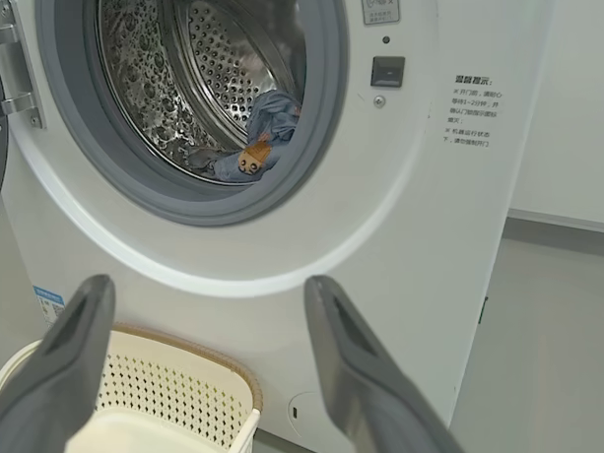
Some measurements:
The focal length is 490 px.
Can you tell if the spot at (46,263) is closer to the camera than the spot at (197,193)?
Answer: No
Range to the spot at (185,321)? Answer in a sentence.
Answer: Its depth is about 559 millimetres.
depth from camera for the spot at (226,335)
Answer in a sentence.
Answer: It's about 546 millimetres away.
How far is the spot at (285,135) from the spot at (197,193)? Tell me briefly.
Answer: Straight line: 126 millimetres.
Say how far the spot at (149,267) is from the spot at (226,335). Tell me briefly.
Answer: Somewhere around 123 millimetres.
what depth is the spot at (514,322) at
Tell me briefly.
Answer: About 882 millimetres from the camera.
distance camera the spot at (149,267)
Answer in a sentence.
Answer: It's 556 millimetres away.
